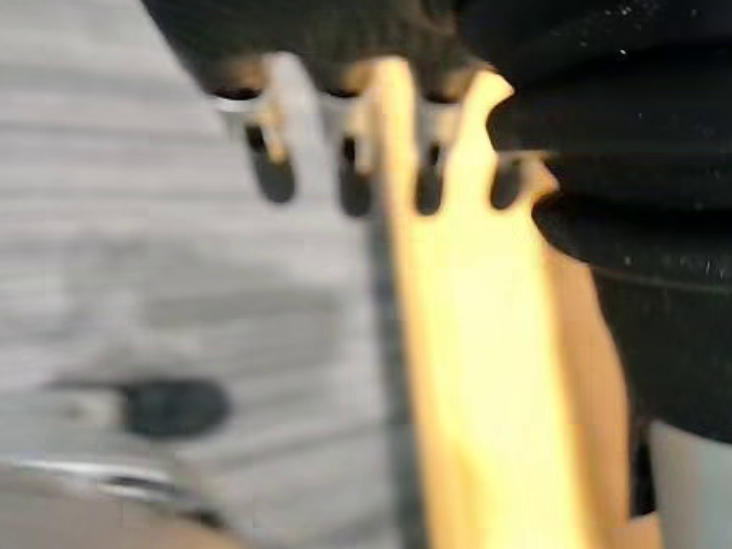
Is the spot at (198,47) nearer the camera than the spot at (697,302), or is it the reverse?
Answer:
the spot at (697,302)
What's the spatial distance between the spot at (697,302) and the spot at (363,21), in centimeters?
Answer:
7.2 centimeters
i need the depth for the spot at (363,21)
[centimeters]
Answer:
9.2 centimeters
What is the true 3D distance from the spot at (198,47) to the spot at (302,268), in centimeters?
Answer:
50.2 centimeters
